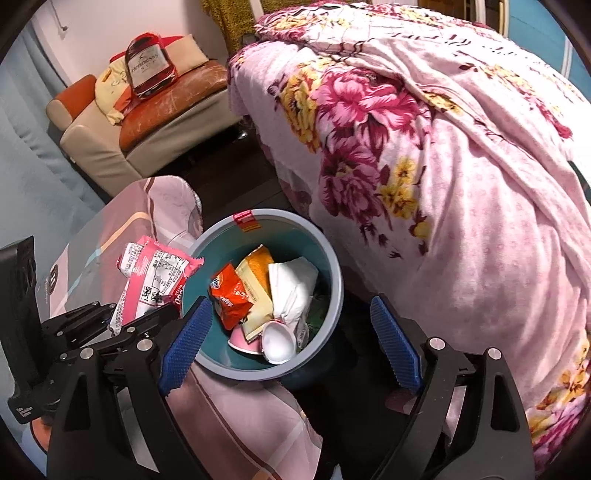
[request] What is the Euclidean distance between the surface at (413, 365) and the surface at (347, 63)?
[reply] 373 mm
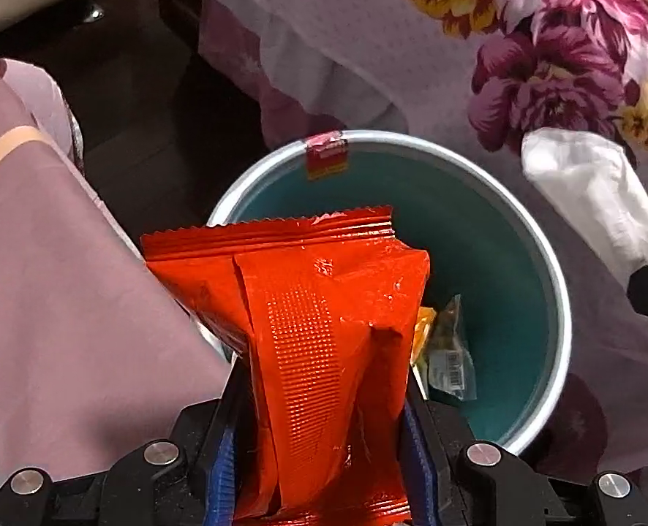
[request] What is the Euclidean distance between the surface at (42, 83) and the surface at (528, 234)?
[reply] 427 mm
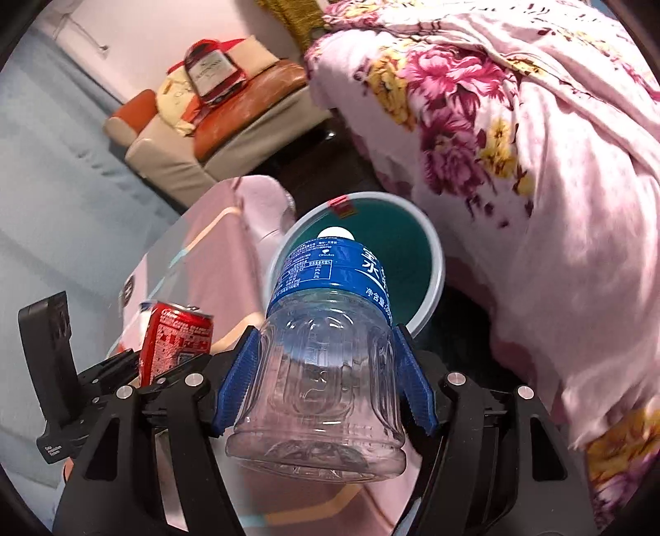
[request] What is the Euclidean distance between the surface at (419, 188) and the surface at (319, 114)?
[reply] 931 mm
